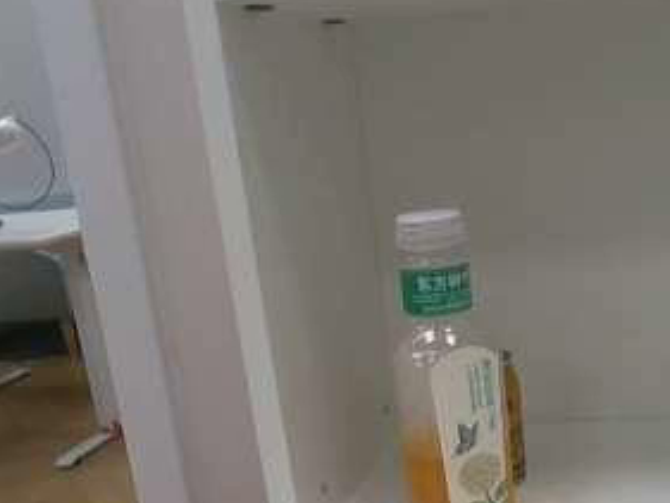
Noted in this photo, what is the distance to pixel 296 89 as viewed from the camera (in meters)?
0.637

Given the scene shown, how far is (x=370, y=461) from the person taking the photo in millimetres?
716

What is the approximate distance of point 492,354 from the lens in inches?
21.25

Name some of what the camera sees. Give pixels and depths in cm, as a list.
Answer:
- juice bottle (454, 415): 53.6 cm

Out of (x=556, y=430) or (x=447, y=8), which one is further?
(x=556, y=430)

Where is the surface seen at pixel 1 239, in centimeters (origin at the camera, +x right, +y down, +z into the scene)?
(-106.1, -2.5, 326.6)

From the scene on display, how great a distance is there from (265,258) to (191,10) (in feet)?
0.453

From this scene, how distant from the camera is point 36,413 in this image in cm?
377.0

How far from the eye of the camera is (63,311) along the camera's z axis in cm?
464.1

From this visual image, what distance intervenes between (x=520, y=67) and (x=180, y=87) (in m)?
0.280

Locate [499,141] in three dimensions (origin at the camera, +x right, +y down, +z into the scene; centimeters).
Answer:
(12.7, -8.5, 73.3)

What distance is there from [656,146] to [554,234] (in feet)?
0.337

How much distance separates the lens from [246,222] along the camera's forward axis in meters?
0.548

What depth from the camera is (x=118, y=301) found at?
33.89 inches

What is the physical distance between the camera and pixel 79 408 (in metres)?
3.723

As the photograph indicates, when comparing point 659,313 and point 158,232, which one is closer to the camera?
point 659,313

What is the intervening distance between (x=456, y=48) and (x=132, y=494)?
2.293m

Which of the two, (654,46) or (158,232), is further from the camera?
(158,232)
